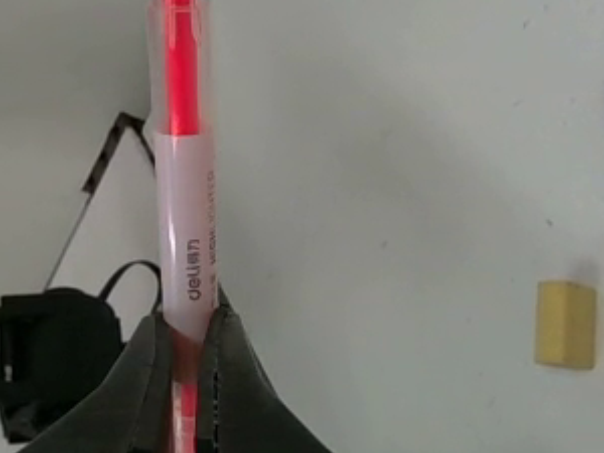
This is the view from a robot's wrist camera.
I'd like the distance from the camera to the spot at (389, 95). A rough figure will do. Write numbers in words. Forty-five centimetres
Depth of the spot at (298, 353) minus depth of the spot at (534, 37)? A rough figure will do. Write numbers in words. Nine centimetres
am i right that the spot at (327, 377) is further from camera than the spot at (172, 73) Yes
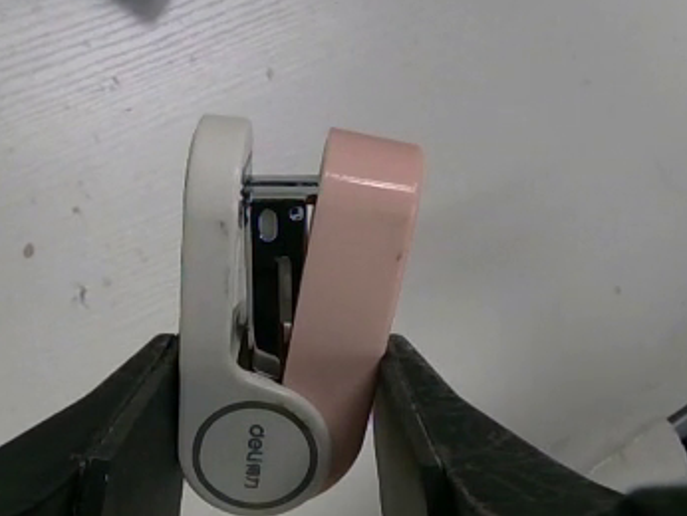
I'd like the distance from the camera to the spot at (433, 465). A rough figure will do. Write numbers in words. Eight centimetres
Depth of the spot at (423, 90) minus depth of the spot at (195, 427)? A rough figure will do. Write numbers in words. Twenty-five centimetres
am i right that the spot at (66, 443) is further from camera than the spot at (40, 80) No
